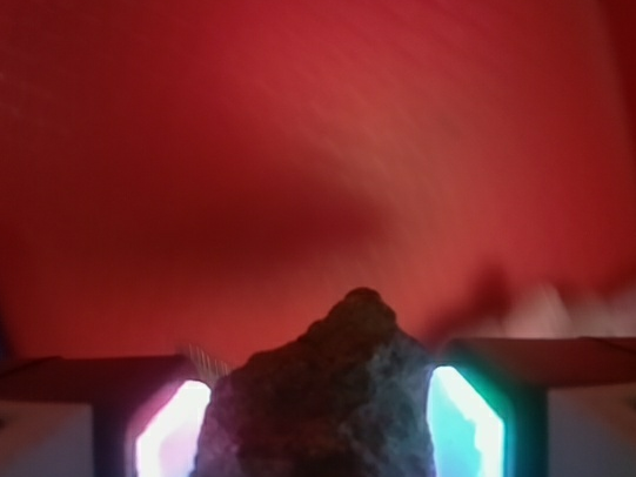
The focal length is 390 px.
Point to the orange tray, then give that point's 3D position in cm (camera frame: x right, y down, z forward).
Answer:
(238, 123), at (-2.4, -3.4, 11.4)

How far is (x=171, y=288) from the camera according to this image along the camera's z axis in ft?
0.408

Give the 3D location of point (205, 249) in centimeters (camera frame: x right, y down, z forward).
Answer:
(-3.6, 0.4, 12.2)

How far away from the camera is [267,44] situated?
109 mm

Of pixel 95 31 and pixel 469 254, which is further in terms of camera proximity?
pixel 469 254

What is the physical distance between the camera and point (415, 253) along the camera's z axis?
5.10 inches

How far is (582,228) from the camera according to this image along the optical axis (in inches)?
5.25

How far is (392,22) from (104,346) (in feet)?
0.453

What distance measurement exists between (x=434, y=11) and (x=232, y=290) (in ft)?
0.346

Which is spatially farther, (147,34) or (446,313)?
(446,313)

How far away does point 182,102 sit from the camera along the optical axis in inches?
4.35

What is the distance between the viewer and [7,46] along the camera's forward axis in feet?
0.331

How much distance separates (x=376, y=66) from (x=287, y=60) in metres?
0.026

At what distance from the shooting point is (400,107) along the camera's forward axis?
117 millimetres

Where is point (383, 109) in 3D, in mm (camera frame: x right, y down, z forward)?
(20, -39, 116)

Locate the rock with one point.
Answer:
[325,410]

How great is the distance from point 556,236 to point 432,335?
5.5 centimetres

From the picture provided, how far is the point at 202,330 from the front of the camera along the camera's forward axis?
0.423 feet
